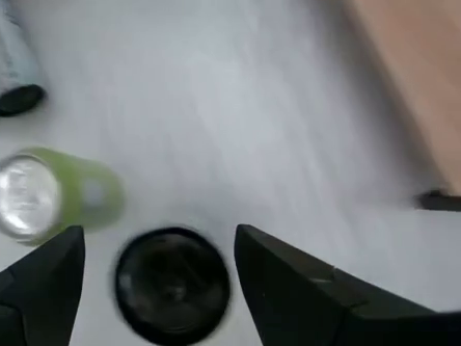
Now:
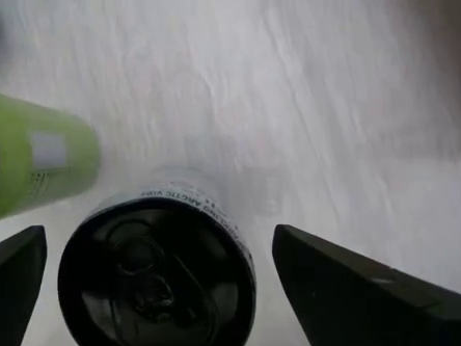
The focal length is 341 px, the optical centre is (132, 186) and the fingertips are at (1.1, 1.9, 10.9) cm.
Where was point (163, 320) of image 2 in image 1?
[176, 303]
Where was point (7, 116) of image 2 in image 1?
[67, 170]
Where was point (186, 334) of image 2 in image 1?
[188, 314]
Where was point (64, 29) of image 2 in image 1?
[98, 98]
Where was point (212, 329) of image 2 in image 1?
[203, 314]
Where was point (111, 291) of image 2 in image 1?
[147, 286]
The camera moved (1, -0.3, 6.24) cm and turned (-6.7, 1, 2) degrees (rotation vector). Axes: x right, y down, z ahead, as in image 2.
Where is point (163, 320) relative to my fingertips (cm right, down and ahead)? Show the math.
Same point in image 1: (176, 303)
Lens distortion: small
Without the rotation = (176, 303) rotated by (6.7, -1, -2) degrees = (172, 258)
Disparity in y = 258 − 320 = -62 px
Pixels from centre = 258 − 186 = 72 px
Depth = (focal length × move down − pixels from centre × move ahead) / disparity = (341 × (-0.3) − 72 × 6.24) / (-62) = (-102.3 − 449.28) / (-62) = -551.58 / (-62) = 8.9 cm
Right of the camera = (x − centre x) × depth / focal length = (163 − 132) × 8.9 / 341 = 0.8 cm
Down from the camera = (y − centre y) × depth / focal length = (320 − 186) × 8.9 / 341 = 3.5 cm
Offset = (right, down, depth) − fingertips = (0.8, 3.5, 8.9) − (1.1, 1.9, 10.9) = (-0.3, 1.6, -2.0) cm
If I closed now, would that point be between the fingertips? yes
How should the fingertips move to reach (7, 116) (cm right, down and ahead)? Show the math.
Same point in image 1: (67, 170)
Lens distortion: small
Without the rotation = (67, 170) rotated by (6.7, -1, -2) degrees = (59, 132)
Disparity in x = 59 − 7 = 52 px
Pixels from centre = 59 − 132 = -73 px
Depth = (focal length × move right − pixels from centre × move ahead) / disparity = (341 × 1 − (-73) × 6.24) / 52 = (341 − (-455.52)) / 52 = 796.52 / 52 = 15.3 cm
Right of the camera = (x − centre x) × depth / focal length = (7 − 132) × 15.3 / 341 = -5.6 cm
Down from the camera = (y − centre y) × depth / focal length = (116 − 186) × 15.3 / 341 = -3.1 cm
Offset = (right, down, depth) − fingertips = (-5.6, -3.1, 15.3) − (1.1, 1.9, 10.9) = (-6.7, -5.0, 4.4) cm
If I closed now, would that point be between the fingertips? no
